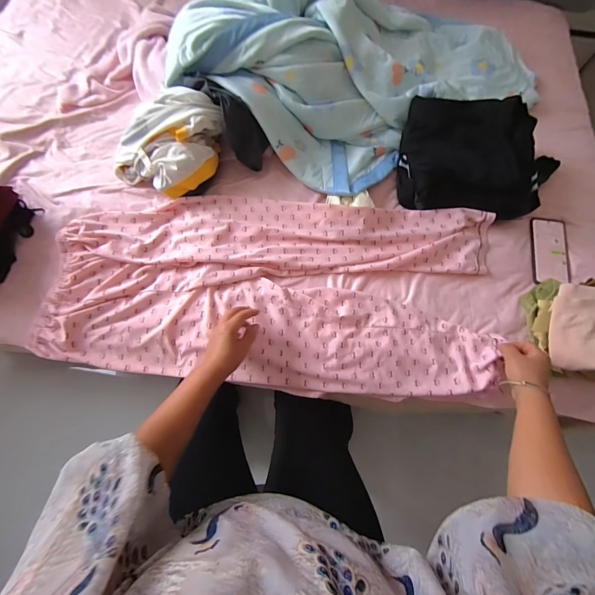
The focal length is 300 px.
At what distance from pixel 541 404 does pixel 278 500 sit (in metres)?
0.412

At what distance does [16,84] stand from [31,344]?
709 millimetres

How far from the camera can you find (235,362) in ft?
1.630

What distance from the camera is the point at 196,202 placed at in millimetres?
676

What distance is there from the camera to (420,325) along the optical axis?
1.948 ft

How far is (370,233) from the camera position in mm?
653

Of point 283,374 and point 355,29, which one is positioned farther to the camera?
point 355,29

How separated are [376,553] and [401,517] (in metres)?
0.880

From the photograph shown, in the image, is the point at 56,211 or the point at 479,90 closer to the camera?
the point at 56,211

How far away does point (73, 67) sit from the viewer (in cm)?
81.8

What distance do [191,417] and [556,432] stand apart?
1.659 ft

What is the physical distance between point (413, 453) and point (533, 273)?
0.813 metres

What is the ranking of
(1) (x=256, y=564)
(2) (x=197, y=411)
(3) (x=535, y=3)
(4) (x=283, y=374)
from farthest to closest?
(3) (x=535, y=3) > (4) (x=283, y=374) > (2) (x=197, y=411) > (1) (x=256, y=564)

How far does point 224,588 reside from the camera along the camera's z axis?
23.7cm

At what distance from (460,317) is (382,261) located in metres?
0.199

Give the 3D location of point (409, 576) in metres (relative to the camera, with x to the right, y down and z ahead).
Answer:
(0.119, 0.295, 0.317)

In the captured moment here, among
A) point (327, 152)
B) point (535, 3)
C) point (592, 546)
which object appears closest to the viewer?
point (592, 546)

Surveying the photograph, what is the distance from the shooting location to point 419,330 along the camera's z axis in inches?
23.30

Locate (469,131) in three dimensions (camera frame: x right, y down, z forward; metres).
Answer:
(0.368, -0.355, 0.638)

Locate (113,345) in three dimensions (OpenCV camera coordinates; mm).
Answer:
(-369, 96, 599)

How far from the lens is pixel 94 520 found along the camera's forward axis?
0.292m

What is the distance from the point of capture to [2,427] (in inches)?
46.98

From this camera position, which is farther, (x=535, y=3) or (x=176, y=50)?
(x=535, y=3)
